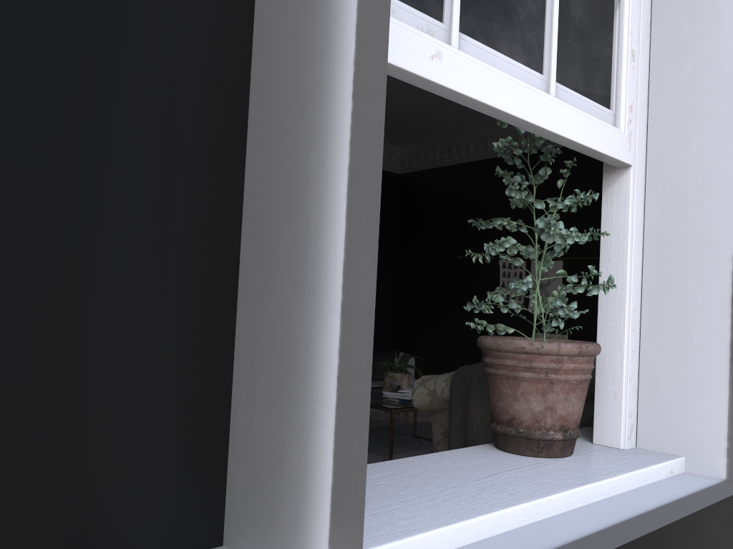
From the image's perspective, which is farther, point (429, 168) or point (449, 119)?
point (429, 168)

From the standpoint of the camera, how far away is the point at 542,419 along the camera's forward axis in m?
1.84

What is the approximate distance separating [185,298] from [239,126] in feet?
1.01

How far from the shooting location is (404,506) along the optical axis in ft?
4.36

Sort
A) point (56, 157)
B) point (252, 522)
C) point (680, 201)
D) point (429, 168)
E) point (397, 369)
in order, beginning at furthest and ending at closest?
point (429, 168) → point (397, 369) → point (680, 201) → point (252, 522) → point (56, 157)

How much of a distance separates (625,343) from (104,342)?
167cm

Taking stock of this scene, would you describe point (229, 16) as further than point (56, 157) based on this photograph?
Yes

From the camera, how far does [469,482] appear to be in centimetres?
155

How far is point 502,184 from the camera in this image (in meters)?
8.63

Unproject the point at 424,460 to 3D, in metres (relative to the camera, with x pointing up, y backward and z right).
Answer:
(-0.48, -1.76, 0.16)

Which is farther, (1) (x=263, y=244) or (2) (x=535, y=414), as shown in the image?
(2) (x=535, y=414)

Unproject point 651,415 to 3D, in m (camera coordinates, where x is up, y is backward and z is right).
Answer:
(-0.42, -2.07, 0.93)

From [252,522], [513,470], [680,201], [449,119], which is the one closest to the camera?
[252,522]

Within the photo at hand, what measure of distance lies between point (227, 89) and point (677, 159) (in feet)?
5.23

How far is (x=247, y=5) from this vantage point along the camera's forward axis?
109 cm

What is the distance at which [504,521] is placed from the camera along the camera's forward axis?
134cm

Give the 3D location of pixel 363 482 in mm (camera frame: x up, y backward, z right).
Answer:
(-253, -821, -4)

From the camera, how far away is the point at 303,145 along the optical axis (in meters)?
0.97

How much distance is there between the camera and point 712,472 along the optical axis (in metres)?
1.93

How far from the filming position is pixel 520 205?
223cm

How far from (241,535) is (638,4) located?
2.03m

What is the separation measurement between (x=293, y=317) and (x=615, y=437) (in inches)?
59.3

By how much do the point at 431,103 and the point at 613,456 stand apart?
6.48 m
